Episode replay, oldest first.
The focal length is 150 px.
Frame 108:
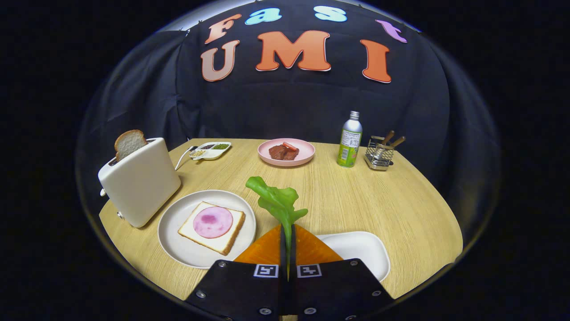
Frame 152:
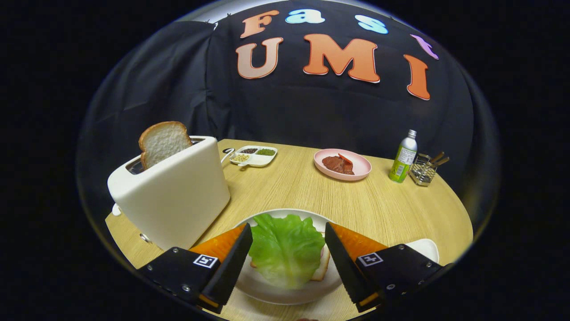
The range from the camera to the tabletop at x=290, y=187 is 390 millimetres.
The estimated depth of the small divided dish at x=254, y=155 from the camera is 526 millimetres.
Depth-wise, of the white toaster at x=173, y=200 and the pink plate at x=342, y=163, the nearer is the white toaster.
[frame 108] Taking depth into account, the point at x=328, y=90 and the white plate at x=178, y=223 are 799 millimetres apart.
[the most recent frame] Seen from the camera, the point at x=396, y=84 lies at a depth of 441 millimetres.
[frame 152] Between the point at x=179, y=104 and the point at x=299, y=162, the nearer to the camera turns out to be the point at x=299, y=162.
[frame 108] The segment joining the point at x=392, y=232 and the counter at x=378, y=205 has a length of 99 millimetres.
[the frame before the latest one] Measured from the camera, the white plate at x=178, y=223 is 214 millimetres away.
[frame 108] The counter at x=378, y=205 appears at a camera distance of 296 millimetres.
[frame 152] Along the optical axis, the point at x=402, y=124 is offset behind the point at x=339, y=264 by 459 millimetres.
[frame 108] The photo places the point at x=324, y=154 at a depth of 574 millimetres.
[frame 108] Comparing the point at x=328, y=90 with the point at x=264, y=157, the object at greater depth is the point at x=328, y=90.
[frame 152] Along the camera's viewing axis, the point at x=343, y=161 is 470 millimetres out.
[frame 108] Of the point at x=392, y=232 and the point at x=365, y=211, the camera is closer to the point at x=392, y=232.
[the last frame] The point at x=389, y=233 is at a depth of 221 millimetres.
